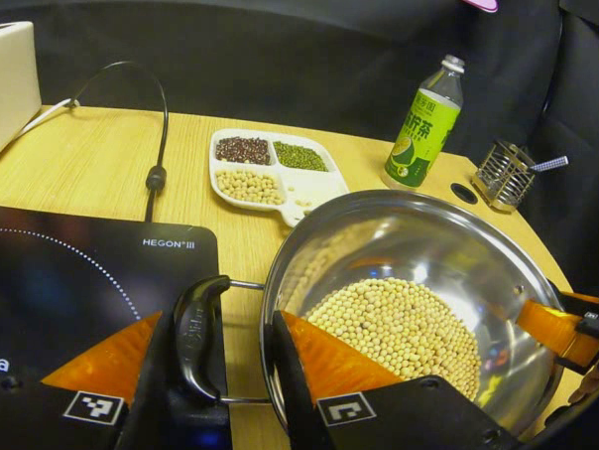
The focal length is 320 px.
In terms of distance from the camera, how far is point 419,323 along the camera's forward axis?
22.3 centimetres

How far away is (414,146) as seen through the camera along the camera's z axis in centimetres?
36.3

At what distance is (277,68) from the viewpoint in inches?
19.36

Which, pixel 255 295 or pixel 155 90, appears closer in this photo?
pixel 255 295

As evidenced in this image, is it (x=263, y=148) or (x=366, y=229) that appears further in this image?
(x=263, y=148)

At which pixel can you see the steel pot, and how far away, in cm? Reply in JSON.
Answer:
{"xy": [422, 251], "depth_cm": 25.7}

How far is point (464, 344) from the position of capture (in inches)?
8.46

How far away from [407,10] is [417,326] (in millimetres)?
584

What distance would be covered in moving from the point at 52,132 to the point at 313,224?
1.178 ft

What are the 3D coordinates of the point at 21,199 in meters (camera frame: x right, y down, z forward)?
(-0.251, -0.019, 0.206)

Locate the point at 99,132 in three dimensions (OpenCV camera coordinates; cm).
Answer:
(-25.1, -13.1, 32.8)

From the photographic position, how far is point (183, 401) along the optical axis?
110 mm

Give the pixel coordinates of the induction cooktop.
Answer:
(14, 302)

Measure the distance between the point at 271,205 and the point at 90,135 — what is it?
254 mm

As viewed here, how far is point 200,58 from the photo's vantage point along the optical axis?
17.28 inches

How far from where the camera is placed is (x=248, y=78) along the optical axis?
1.619 feet

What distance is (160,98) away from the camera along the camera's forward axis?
1.505 ft

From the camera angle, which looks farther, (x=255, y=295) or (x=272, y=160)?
(x=272, y=160)

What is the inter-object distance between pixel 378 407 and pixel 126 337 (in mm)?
100
